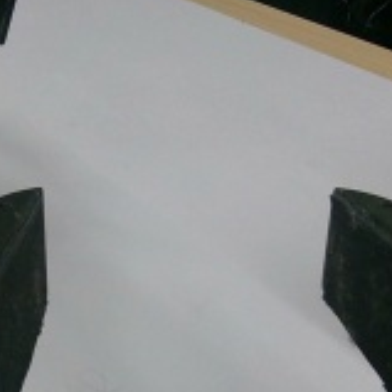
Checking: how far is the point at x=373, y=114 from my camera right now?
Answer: 0.383 m
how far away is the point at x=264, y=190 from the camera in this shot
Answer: 0.305 m
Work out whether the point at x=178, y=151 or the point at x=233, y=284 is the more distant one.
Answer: the point at x=178, y=151
